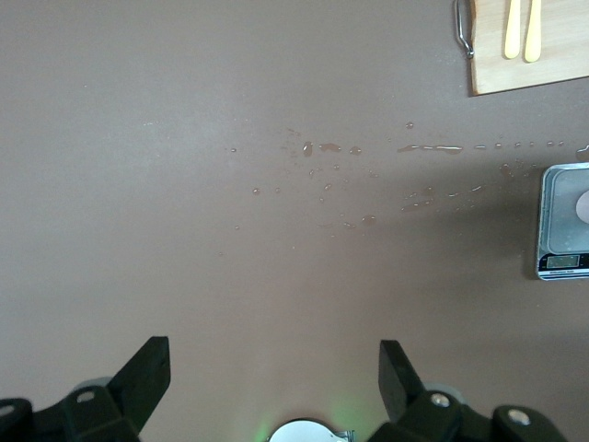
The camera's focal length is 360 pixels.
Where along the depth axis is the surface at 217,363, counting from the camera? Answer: Roughly 70.2 cm.
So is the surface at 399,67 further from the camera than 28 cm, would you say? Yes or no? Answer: Yes
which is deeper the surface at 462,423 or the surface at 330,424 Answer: The surface at 330,424 is more distant.
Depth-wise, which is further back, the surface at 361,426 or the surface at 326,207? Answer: The surface at 361,426.
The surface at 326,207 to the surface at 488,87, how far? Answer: Roughly 32.7 cm.
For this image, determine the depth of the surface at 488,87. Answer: About 57.3 cm from the camera.
